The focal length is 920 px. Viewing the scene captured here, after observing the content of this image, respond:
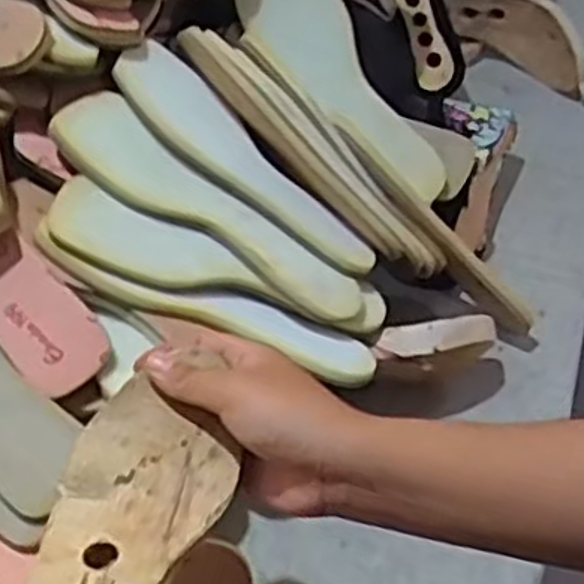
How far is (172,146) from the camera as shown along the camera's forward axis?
64.9 cm

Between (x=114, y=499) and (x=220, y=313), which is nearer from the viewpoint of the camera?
(x=114, y=499)

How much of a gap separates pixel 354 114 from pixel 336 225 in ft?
0.358

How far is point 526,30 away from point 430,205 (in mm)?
354

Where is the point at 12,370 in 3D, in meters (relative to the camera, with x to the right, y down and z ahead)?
(-0.173, 0.049, 0.575)

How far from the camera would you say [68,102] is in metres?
0.642

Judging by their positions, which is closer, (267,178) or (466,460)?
(466,460)

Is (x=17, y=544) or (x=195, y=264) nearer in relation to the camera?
(x=17, y=544)

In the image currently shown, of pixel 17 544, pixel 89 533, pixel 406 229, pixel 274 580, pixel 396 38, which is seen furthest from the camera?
pixel 396 38

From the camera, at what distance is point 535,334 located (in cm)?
76.8

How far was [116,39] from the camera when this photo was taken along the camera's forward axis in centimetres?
64.9

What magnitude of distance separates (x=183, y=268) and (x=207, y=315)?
0.038 m

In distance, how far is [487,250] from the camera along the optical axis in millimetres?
823

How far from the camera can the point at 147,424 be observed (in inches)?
17.84

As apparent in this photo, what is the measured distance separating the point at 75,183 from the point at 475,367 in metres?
0.340

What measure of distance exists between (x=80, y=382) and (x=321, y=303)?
0.176m

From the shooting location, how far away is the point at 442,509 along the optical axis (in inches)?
16.37

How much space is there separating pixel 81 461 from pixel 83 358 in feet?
0.484

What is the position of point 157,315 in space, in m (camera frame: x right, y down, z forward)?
(-0.088, 0.015, 0.609)

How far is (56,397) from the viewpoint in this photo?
573 mm

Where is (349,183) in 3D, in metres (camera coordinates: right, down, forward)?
(0.043, -0.081, 0.687)

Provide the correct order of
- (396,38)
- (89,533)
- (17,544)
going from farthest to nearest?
(396,38), (17,544), (89,533)

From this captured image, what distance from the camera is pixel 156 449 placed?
1.476ft
